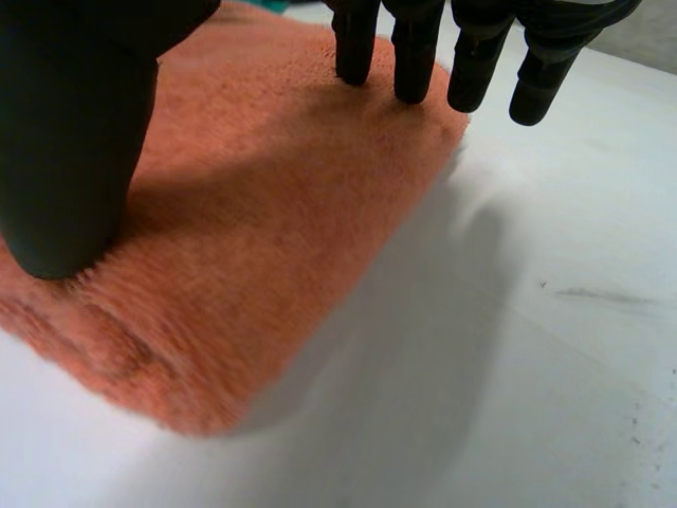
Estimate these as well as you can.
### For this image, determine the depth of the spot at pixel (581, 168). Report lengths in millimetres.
247

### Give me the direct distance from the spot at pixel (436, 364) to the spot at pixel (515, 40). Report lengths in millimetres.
478

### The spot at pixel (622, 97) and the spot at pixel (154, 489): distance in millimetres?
460

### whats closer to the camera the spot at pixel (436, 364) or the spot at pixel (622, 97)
spot at pixel (436, 364)

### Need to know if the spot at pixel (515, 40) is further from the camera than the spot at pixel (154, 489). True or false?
true

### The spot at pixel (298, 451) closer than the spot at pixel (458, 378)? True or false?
true

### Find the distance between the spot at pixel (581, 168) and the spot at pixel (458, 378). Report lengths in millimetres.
185

